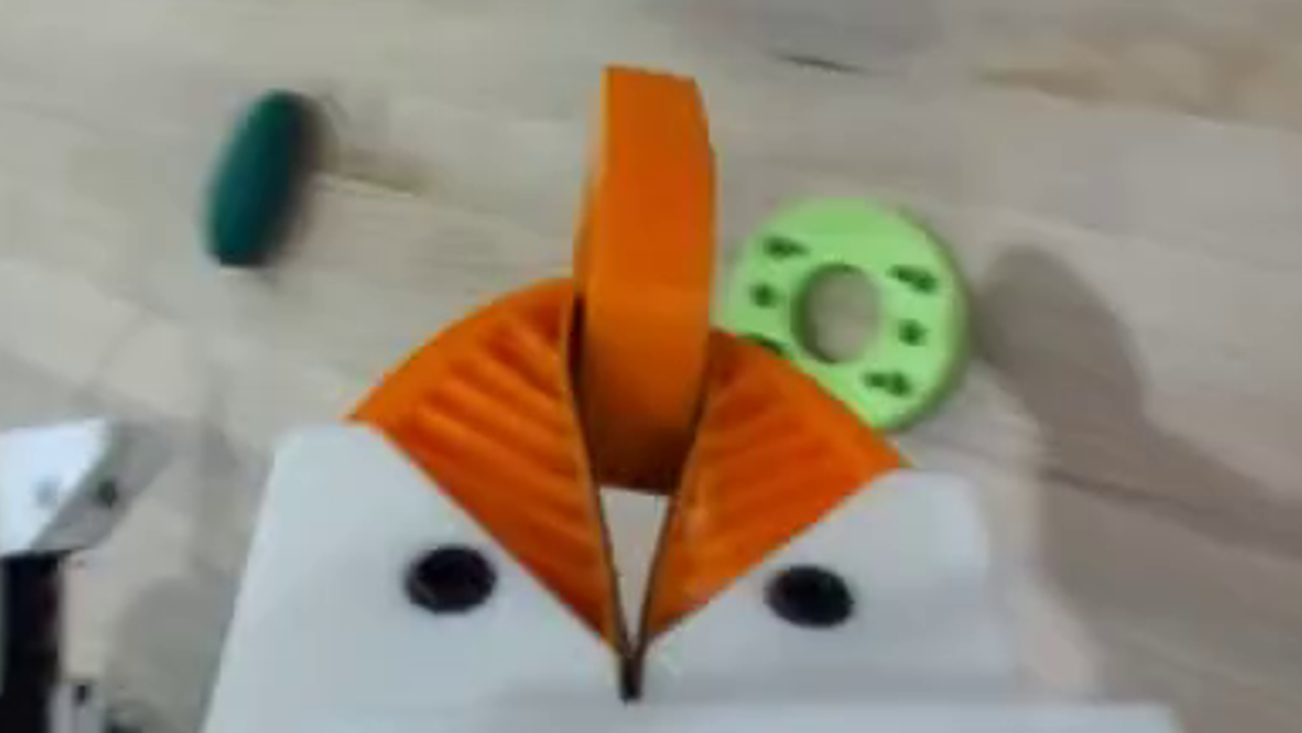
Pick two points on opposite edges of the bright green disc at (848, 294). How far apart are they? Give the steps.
Actual span ≈ 9.1 cm
Endpoints: (757, 234), (961, 369)
Span in pixels = √((961 − 757)² + (369 − 234)²) = 245 px
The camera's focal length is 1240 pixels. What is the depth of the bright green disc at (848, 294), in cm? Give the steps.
Depth = focal length × actual span / span in pixels = 1240 × 9.1 / 245 = 46.1 cm
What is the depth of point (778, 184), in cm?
50.2
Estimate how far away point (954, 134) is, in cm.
47.3
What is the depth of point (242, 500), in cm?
59.7
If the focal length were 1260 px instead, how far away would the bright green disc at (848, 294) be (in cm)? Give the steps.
Depth = focal length × actual span / span in pixels = 1260 × 9.1 / 245 = 46.8 cm
